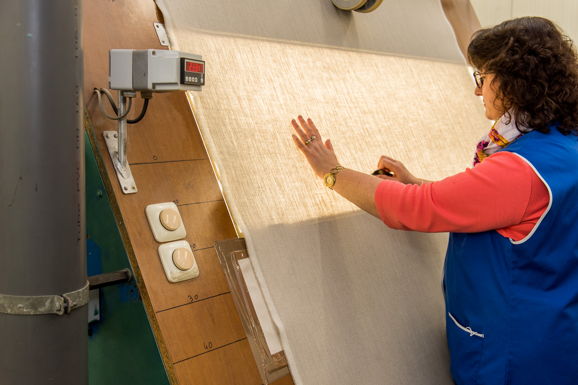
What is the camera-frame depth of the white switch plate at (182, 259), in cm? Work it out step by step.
Edges: (171, 241), (184, 280)
True span parallel to the image plane ≈ 8.7 cm
Apparent span = √((184 - 171)² + (280 - 241)²) = 41 px
Focal length ≈ 460 px
Depth = focal length × true span / apparent span = 460 × 8.7 / 41 = 97.6 cm
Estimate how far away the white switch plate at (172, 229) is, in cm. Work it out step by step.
Edges: (158, 203), (172, 240)
True span parallel to the image plane ≈ 8.6 cm
Apparent span = √((172 - 158)² + (240 - 203)²) = 40 px
Depth = focal length × true span / apparent span = 460 × 8.6 / 40 = 98.9 cm
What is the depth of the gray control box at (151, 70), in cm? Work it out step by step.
Edges: (108, 70), (204, 70)
True span parallel to the image plane ≈ 18.6 cm
Apparent span = 204 - 108 = 96 px
Depth = focal length × true span / apparent span = 460 × 18.6 / 96 = 89.1 cm
